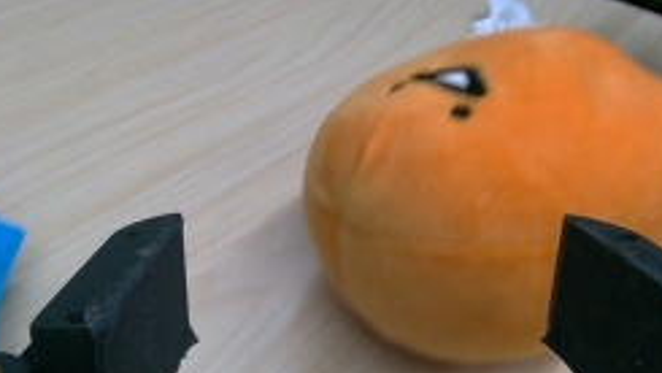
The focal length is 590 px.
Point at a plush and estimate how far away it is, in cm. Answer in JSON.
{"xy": [520, 128], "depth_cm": 16.3}
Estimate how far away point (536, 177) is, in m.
0.16
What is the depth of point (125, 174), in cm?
28.2
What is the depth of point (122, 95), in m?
0.33
